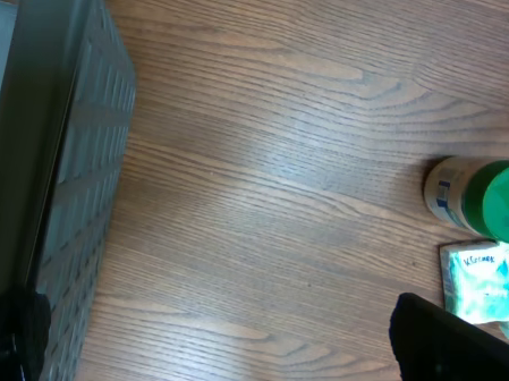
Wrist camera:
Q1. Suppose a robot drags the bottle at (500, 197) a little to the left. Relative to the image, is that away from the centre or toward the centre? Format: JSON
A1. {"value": "toward the centre"}

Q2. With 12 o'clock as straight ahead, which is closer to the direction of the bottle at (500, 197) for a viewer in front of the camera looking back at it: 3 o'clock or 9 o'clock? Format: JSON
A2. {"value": "9 o'clock"}

